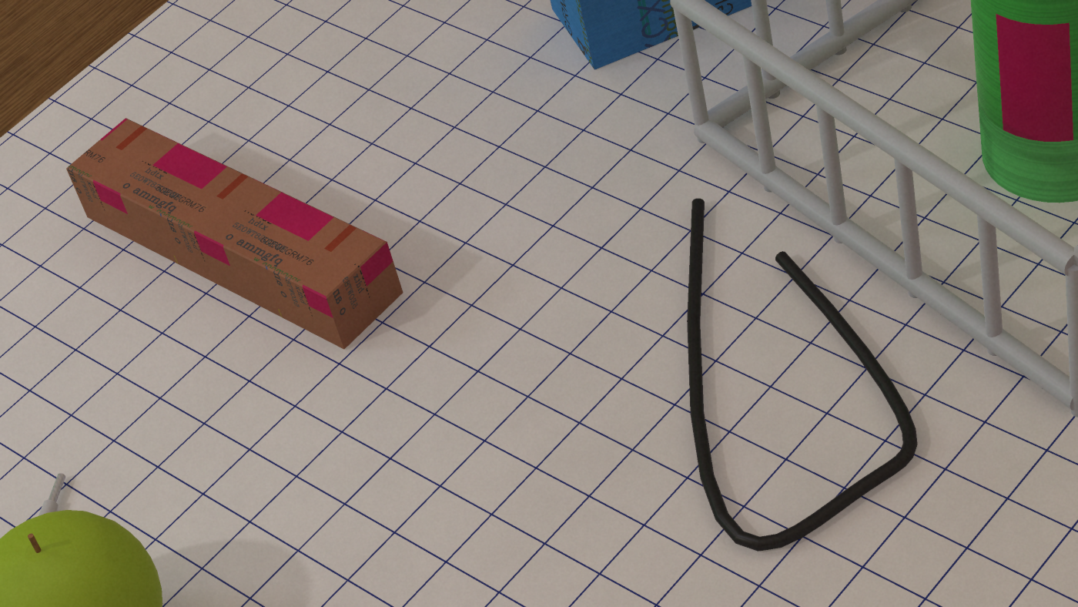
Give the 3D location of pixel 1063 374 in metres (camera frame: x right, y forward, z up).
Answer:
(0.233, 1.081, -0.032)

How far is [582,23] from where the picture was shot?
128.6cm

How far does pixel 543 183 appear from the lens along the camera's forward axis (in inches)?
49.21

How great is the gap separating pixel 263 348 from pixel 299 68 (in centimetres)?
21.3

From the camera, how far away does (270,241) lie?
1.201 metres

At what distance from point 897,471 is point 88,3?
1.848 metres

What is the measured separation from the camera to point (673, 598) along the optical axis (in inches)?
41.35

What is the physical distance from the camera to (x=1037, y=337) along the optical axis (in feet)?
3.661

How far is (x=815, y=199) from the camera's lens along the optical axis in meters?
1.186

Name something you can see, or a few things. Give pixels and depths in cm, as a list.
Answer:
- box (237,232): 121.0 cm

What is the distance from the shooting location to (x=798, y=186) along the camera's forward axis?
1.195m

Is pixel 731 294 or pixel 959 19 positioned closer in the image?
pixel 731 294

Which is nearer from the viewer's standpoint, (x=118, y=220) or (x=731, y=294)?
(x=731, y=294)

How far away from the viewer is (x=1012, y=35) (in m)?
1.109

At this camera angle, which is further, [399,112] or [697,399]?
[399,112]

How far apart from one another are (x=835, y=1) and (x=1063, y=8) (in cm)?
18.6

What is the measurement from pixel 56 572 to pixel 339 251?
23.8 centimetres

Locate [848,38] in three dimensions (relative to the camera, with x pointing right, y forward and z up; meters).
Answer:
(0.162, 1.271, 0.138)
